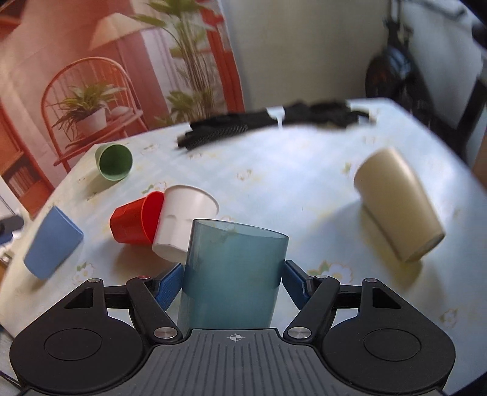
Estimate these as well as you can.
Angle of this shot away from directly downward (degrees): 47
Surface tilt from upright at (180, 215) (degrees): 69
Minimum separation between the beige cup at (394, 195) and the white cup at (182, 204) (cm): 15.0
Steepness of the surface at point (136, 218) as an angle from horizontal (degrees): 39
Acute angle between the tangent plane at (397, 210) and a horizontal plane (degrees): 46
